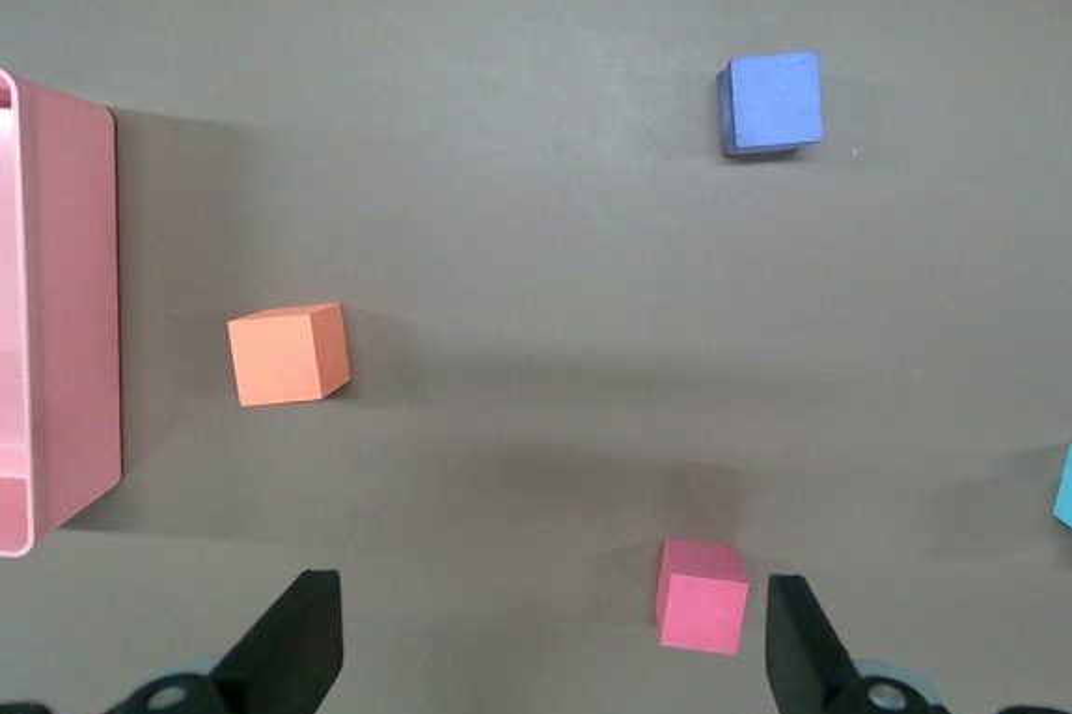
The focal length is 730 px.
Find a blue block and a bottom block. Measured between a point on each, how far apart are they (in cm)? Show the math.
Blue block: at (769, 94), depth ≈ 47.6 cm
Bottom block: at (701, 578), depth ≈ 53.1 cm
Offset across the image ≈ 34.2 cm
Depth offset = 53.1 - 47.6 = 5.5 cm
Distance = sqrt(offset across the image^2 + depth offset^2) = sqrt(34.2^2 + 5.5^2) = 34.6 cm
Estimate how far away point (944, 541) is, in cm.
58.7
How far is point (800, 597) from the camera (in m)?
0.14
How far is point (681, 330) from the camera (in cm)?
56.2
